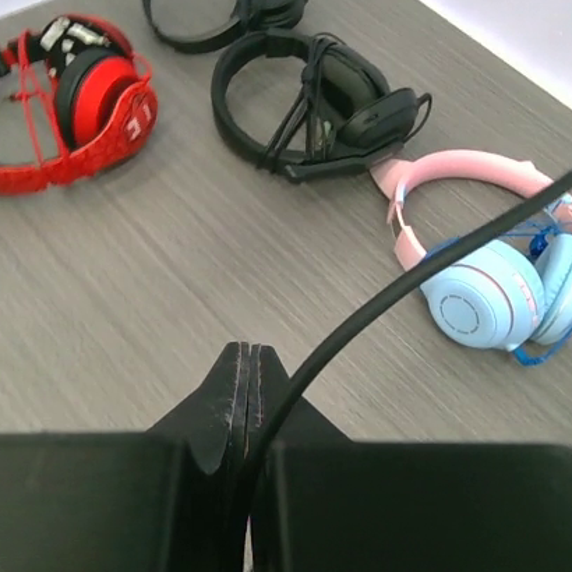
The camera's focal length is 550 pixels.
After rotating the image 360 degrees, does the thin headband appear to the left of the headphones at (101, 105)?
no
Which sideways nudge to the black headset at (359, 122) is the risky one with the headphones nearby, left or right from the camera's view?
left
